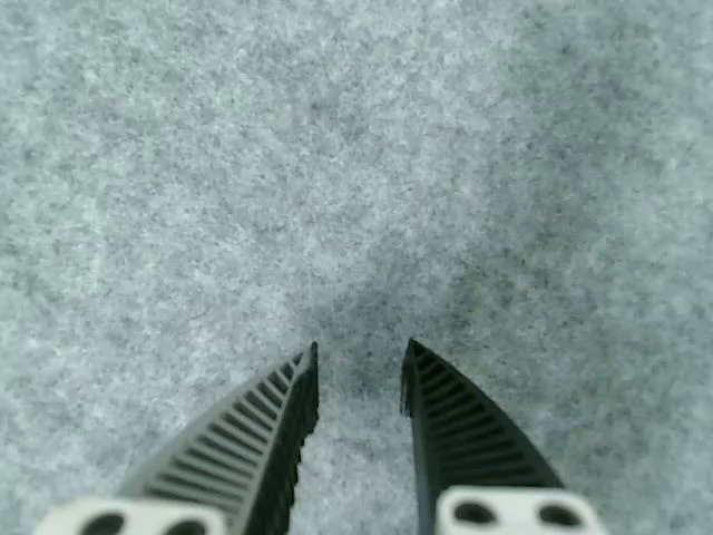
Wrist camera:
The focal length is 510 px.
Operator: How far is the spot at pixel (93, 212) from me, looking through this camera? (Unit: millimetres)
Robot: about 126 mm
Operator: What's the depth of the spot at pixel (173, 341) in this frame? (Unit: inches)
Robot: about 5.2 in
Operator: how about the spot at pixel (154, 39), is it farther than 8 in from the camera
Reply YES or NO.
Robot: NO
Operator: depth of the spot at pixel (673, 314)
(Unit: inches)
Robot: about 5.5 in
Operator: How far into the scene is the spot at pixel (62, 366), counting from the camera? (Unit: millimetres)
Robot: about 130 mm
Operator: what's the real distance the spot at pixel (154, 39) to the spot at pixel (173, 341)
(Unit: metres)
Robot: about 0.074 m
